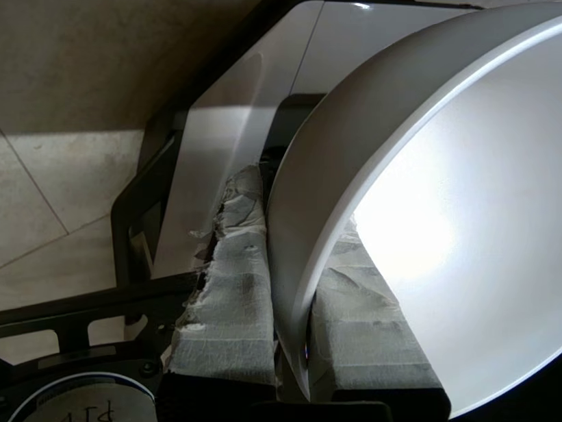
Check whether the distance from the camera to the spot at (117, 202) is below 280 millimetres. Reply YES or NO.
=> NO.
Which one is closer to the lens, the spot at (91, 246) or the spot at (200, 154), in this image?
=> The spot at (200, 154).
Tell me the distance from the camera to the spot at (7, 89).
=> 543 millimetres.
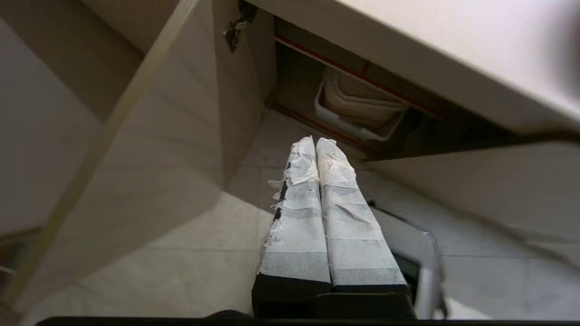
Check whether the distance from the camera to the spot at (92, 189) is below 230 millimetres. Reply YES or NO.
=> NO.
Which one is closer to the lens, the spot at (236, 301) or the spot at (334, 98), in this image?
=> The spot at (334, 98).
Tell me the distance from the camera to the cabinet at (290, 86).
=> 1060 millimetres.
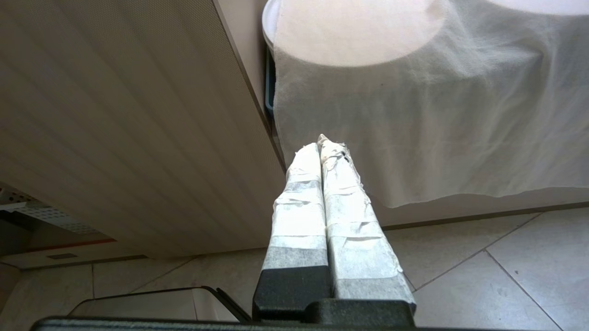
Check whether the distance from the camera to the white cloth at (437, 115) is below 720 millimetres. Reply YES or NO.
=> YES.
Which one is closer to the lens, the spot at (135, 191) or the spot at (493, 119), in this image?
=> The spot at (493, 119).
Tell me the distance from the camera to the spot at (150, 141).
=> 367 millimetres.
